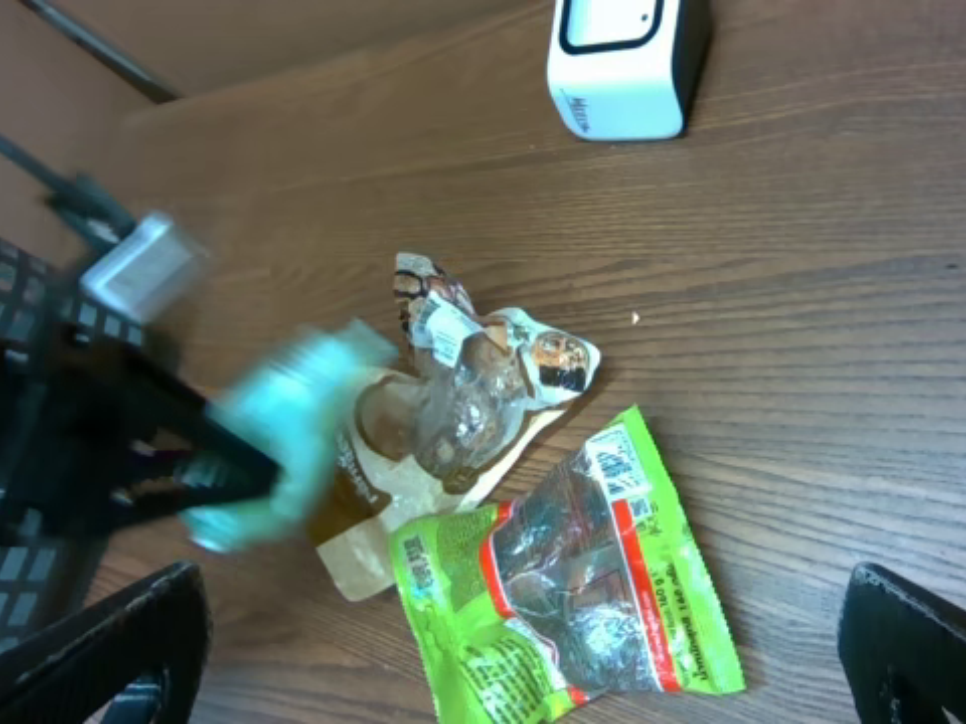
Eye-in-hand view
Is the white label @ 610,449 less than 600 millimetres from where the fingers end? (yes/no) Yes
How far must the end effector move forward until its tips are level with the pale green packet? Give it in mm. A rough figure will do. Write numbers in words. One hundred seventy-five millimetres
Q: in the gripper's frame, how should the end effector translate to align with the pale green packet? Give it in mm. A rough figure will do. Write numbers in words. Right nineteen millimetres and down one hundred seventy-five millimetres
